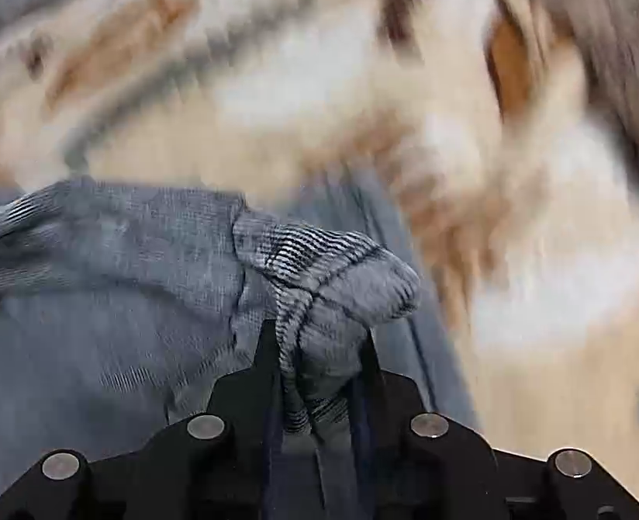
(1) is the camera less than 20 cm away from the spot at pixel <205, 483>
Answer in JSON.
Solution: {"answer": true}
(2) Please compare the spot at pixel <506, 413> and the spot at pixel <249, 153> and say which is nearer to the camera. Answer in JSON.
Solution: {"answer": "spot at pixel <506, 413>"}
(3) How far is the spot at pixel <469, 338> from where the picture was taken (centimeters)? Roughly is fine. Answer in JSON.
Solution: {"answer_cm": 20}
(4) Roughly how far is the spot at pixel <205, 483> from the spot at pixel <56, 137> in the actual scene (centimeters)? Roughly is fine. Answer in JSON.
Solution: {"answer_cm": 35}
